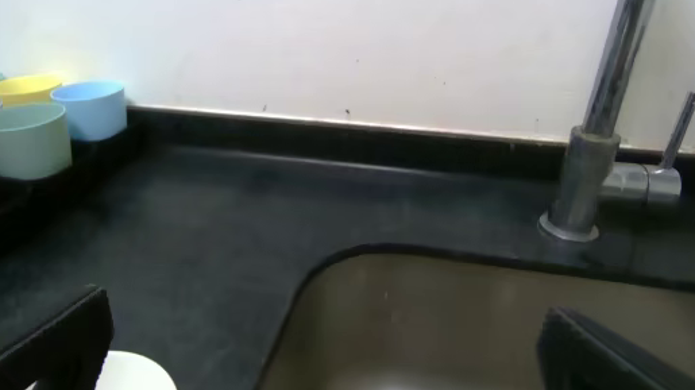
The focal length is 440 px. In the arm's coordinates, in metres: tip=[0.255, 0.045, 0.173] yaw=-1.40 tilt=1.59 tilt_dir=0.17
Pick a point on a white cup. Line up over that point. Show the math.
White cup: pixel (139, 381)
Spot straight below the gripper: below the picture
Error right in the picture ≈ -0.113 m
Error up in the picture ≈ 0.096 m
Picture right, in the arm's axes = (cos(yaw), sin(yaw)) = (cos(-1.40), sin(-1.40)) = (0.170, -0.985)
Picture up, in the arm's axes = (-sin(yaw), cos(yaw)) = (0.985, 0.170)
Move = error right × picture right + error up × picture up = -0.113 × (0.170, -0.985) + 0.096 × (0.985, 0.170) = (0.075, 0.128) m
Target = tip + move = (0.255, 0.045) + (0.075, 0.128) = (0.330, 0.173) m
Distance to move = √(0.075² + 0.128²) = 0.148 m
Lined up before the move (within 0.02 m)? 0.148 ≥ 0.02, so no
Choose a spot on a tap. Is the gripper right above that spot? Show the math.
Tap: pixel (610, 95)
Spot straight below the gripper: below the picture
Error right in the picture ≈ 0.219 m
Error up in the picture ≈ 0.267 m
Picture right, in the arm's axes = (cos(yaw), sin(yaw)) = (cos(-1.40), sin(-1.40)) = (0.170, -0.985)
Picture up, in the arm's axes = (-sin(yaw), cos(yaw)) = (0.985, 0.170)
Move = error right × picture right + error up × picture up = 0.219 × (0.170, -0.985) + 0.267 × (0.985, 0.170) = (0.300, -0.170) m
Target = tip + move = (0.255, 0.045) + (0.300, -0.170) = (0.555, -0.125) m
Distance to move = √(0.300² + (-0.170)²) = 0.345 m
Lined up (within 0.02 m)? 0.345 ≥ 0.02, so no
